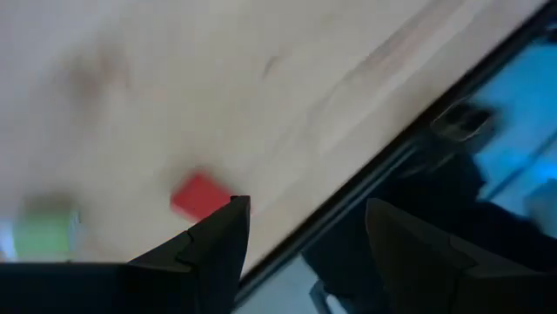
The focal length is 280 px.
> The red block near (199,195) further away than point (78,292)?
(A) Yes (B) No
(A)
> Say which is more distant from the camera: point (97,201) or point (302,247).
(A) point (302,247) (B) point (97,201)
(A)
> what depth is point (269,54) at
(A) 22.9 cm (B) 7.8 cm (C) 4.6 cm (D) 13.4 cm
(A)
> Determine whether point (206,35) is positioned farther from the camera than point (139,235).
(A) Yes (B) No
(B)
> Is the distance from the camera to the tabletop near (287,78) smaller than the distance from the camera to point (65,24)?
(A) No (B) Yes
(A)
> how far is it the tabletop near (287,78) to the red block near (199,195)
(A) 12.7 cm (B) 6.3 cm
(A)
